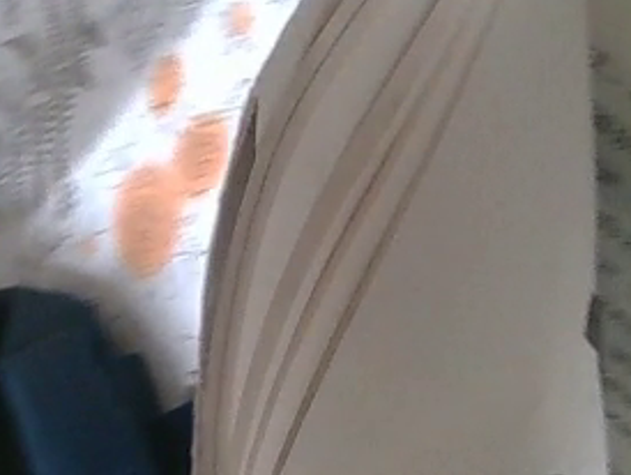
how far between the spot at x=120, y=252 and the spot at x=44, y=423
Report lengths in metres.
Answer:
Estimated: 0.093 metres.
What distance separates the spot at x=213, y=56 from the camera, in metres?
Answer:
Roughly 0.346 metres.
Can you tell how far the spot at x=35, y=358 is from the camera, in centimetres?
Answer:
Estimated at 32.8 centimetres.
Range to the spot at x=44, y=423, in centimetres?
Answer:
30.8 centimetres or so.
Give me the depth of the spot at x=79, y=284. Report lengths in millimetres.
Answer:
It's about 400 millimetres away.
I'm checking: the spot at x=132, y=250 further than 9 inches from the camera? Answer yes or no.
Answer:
Yes.
